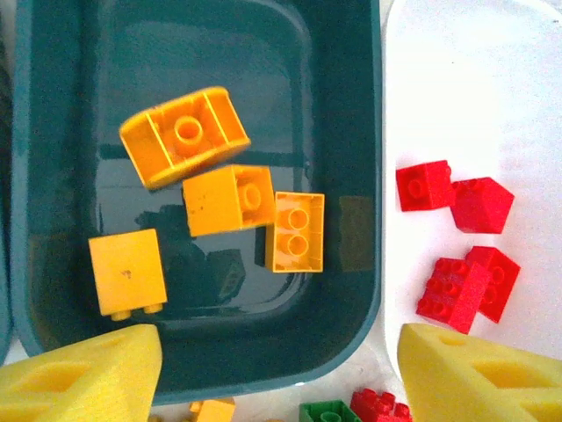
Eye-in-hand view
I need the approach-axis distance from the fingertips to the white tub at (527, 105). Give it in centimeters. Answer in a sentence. For the fingertips to be even with the white tub at (527, 105), the arm must advance 20.0cm.
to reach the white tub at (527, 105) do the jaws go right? Yes.
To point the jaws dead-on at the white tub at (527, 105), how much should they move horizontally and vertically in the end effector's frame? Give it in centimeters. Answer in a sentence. The sideways and vertical offset from the gripper's axis to the white tub at (527, 105) is 19.1cm right and 3.1cm up.
